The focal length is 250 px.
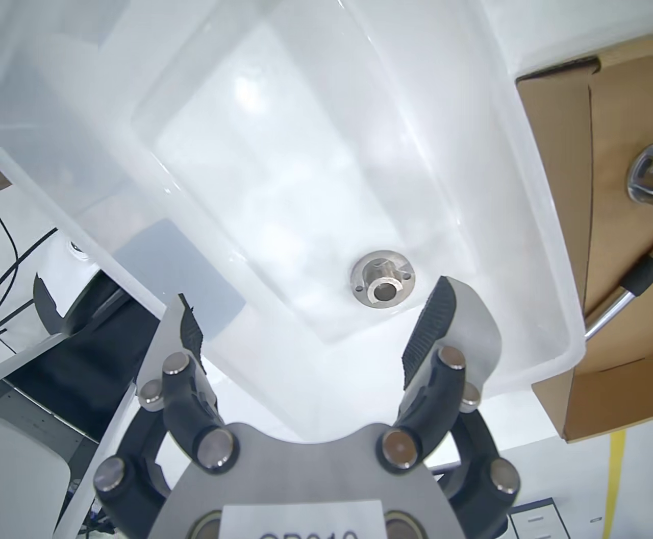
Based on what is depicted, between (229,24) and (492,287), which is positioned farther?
(492,287)

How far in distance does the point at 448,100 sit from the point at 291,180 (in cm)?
12.3

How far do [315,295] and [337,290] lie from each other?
22 millimetres

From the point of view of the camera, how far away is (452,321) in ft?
0.268

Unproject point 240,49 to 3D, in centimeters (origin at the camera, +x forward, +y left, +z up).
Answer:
(15.1, 5.2, 14.4)

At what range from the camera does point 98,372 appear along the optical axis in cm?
50.3

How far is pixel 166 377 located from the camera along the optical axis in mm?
75

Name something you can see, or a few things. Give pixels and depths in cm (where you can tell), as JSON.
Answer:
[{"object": "small metal hub", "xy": [382, 287], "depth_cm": 21.2}, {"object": "clear plastic bin", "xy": [541, 204]}]

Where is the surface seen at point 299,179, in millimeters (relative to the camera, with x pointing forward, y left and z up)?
(186, 16, 67)

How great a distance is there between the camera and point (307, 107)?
16.5 centimetres

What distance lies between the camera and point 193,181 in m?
0.191

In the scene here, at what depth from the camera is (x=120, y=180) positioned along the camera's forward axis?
18.8 cm

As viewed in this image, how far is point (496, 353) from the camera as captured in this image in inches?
3.06

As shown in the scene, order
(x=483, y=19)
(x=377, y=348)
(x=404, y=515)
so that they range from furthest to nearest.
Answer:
1. (x=377, y=348)
2. (x=483, y=19)
3. (x=404, y=515)

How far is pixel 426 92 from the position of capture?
0.509 feet

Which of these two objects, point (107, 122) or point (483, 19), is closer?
point (483, 19)

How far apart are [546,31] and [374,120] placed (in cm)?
12.3

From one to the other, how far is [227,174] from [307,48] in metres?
0.103
